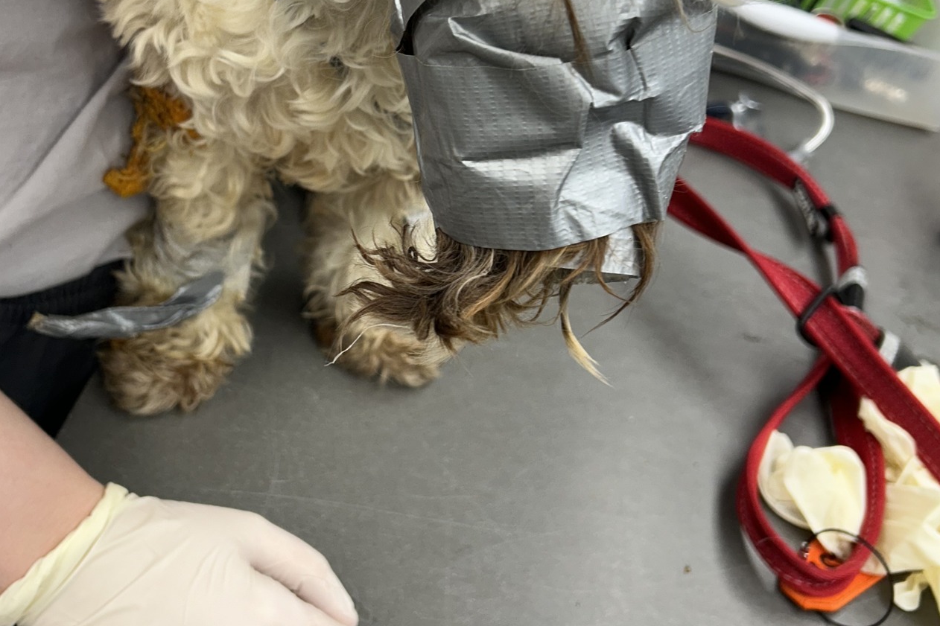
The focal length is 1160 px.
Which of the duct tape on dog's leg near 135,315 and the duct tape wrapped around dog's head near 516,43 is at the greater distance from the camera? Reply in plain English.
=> In this photo, of the duct tape on dog's leg near 135,315 and the duct tape wrapped around dog's head near 516,43, the more distant one is the duct tape on dog's leg.
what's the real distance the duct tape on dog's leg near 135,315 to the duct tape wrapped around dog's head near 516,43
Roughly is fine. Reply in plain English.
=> Taking depth into account, the duct tape on dog's leg near 135,315 and the duct tape wrapped around dog's head near 516,43 are 27 centimetres apart.
